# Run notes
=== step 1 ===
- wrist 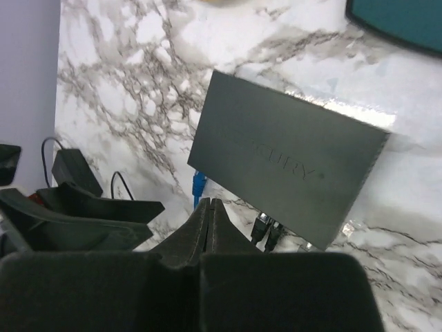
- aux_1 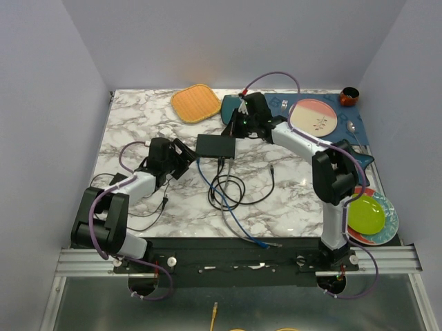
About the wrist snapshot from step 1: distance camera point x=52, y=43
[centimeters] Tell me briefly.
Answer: I'd say 50.9 cm.
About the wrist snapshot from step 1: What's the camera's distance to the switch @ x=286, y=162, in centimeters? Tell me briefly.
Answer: That's 21.9 cm.
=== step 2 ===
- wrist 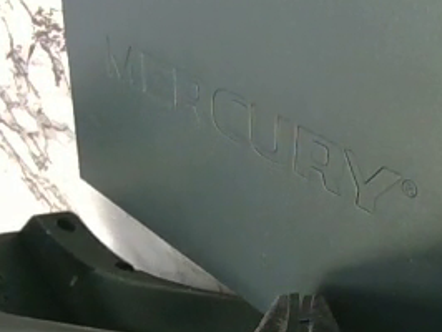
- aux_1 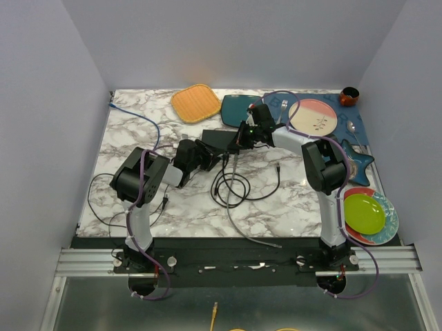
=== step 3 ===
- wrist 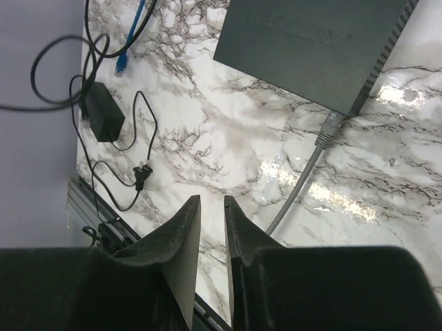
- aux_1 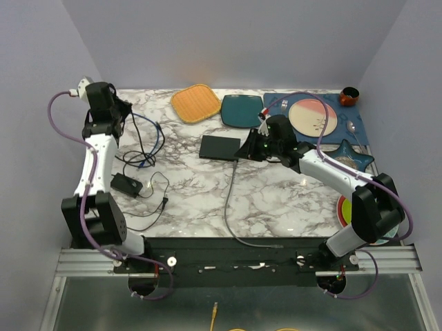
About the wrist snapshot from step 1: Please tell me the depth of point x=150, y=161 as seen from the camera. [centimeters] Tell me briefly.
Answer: About 36.6 cm from the camera.
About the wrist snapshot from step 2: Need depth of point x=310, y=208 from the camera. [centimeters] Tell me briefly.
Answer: 14.0 cm, roughly.
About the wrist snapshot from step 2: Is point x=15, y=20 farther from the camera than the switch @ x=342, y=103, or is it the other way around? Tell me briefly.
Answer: Point x=15, y=20, it's more distant.
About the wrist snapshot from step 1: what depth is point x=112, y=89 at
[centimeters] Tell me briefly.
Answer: 40.4 cm from the camera.
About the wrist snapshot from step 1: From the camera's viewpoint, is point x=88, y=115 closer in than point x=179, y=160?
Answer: Nope.
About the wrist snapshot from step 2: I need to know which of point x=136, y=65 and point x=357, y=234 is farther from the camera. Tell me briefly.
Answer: That would be point x=136, y=65.
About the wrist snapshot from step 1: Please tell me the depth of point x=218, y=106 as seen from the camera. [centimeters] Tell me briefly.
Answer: Looks like 25.5 cm.
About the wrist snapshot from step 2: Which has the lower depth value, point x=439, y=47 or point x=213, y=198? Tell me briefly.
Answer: Closer: point x=439, y=47
